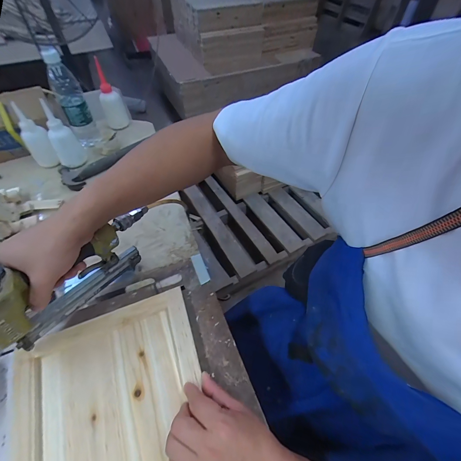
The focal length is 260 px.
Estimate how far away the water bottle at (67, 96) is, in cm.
64.5
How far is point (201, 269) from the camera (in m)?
0.482
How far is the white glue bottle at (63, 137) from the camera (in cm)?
62.2
